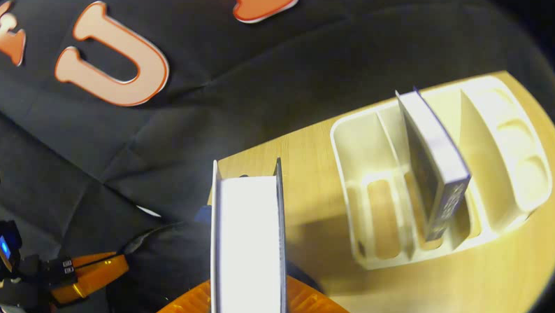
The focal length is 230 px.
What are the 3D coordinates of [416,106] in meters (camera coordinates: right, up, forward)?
(0.196, 0.084, 0.264)

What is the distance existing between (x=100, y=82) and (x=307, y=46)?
51.0cm

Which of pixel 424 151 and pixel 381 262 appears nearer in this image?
pixel 424 151

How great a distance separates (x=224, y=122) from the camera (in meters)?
0.634

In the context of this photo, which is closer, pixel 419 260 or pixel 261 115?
pixel 419 260

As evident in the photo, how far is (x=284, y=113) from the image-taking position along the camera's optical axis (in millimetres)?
622

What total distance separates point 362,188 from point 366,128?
0.157 meters

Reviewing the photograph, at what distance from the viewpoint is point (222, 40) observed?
0.393 m

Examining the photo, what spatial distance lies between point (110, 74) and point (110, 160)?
15.50 inches

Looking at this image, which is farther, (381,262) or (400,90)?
(400,90)

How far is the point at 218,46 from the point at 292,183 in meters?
0.417

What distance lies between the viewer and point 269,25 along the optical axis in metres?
0.368

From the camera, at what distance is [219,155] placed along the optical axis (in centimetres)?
79.3

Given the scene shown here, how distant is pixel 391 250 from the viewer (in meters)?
0.352

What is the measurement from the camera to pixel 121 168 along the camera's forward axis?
26.72 inches

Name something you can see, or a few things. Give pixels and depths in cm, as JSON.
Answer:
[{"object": "white bookshelf", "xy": [372, 204], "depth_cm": 43.1}]

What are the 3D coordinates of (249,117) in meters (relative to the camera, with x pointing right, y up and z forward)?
(-0.075, 0.123, 0.623)

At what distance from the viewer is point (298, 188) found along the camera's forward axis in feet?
1.877
